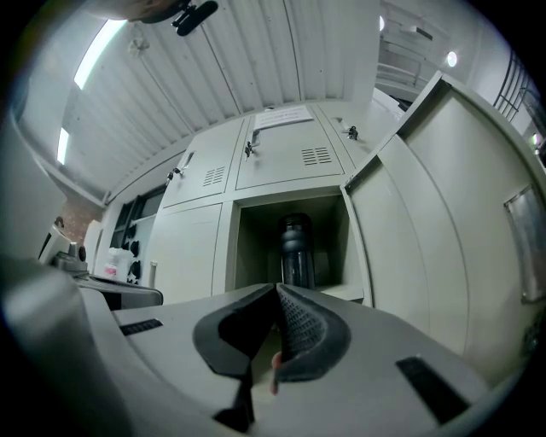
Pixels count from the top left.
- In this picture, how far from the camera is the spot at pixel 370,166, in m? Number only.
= 0.180
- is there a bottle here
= Yes.
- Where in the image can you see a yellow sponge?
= Not in frame.
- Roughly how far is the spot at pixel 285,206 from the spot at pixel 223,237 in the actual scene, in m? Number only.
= 0.166
